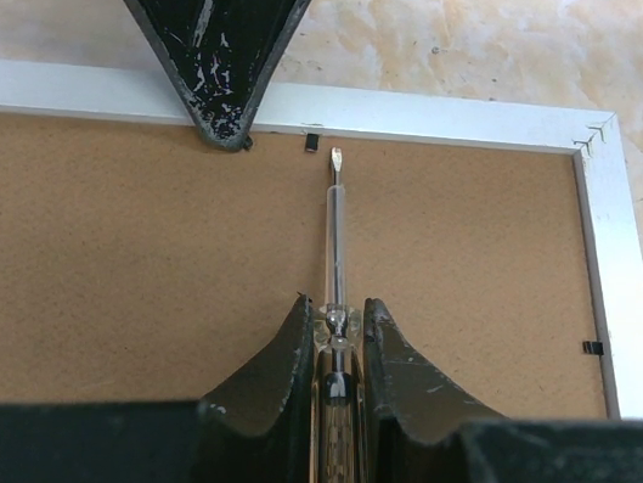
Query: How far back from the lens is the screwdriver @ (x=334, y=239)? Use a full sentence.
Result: The camera sees the screwdriver @ (x=334, y=239) at a depth of 17.0 centimeters.
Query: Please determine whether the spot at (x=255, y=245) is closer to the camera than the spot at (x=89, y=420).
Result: No
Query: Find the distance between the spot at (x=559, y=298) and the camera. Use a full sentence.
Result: Seen from the camera, the spot at (x=559, y=298) lies at a depth of 17.7 centimeters.
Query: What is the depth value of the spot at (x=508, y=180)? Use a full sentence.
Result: The camera sees the spot at (x=508, y=180) at a depth of 19.0 centimeters.
